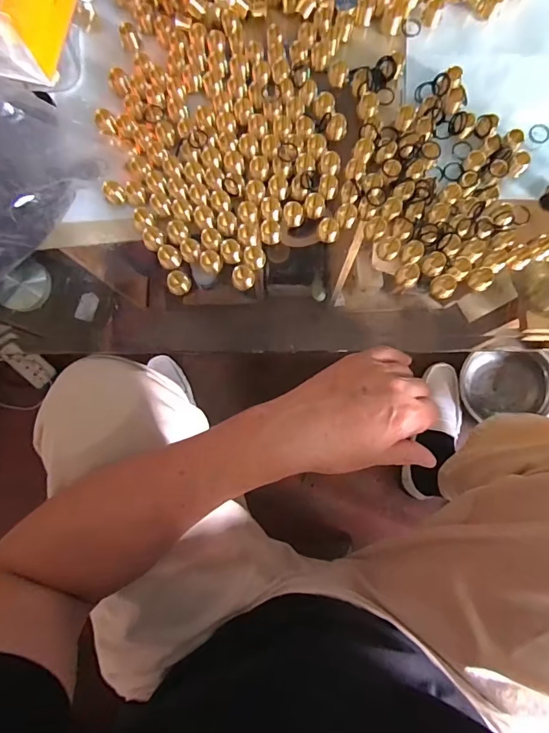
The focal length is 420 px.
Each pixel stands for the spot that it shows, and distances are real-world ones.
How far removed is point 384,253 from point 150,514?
30.6 centimetres

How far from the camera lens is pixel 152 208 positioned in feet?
1.305

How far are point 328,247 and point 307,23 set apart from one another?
40.2 centimetres

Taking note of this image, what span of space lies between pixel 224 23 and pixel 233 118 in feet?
0.332

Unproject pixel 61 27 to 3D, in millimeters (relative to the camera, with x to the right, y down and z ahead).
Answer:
(-174, -278, 341)

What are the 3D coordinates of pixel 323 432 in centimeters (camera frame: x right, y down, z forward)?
(3.5, 4.8, 30.0)

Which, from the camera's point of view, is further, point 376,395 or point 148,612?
point 148,612

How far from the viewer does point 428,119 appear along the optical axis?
0.398 m

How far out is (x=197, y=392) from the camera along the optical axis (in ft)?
2.821

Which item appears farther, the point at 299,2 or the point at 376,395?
the point at 299,2

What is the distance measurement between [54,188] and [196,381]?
546 millimetres

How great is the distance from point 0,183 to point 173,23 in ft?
0.825

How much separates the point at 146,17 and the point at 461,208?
36.8cm

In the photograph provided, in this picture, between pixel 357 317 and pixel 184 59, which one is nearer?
pixel 184 59

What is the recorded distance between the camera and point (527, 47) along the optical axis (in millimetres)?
415

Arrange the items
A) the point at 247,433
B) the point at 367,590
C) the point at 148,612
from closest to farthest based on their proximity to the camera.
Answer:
the point at 247,433 → the point at 148,612 → the point at 367,590

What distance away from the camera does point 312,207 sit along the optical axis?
399mm

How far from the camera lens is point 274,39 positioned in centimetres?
41.0

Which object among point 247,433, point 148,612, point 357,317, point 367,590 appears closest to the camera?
point 247,433

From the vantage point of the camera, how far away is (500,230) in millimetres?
381

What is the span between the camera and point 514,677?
37.8cm

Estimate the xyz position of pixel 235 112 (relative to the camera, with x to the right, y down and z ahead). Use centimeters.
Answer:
(-3.8, -24.8, 40.6)

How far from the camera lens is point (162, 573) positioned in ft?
1.297
